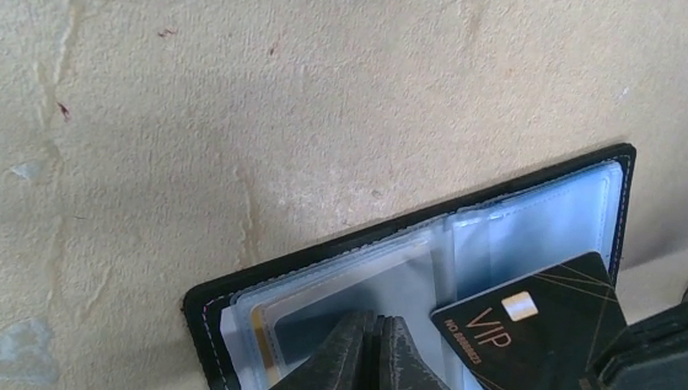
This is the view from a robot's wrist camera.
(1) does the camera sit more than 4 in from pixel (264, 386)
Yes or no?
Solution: Yes
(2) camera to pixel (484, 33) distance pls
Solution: 14.4 cm
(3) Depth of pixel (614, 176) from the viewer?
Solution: 17.9 cm
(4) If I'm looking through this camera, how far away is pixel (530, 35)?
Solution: 15.0 cm
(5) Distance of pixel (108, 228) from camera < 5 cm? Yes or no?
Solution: No
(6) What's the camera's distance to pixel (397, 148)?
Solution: 14.4 cm
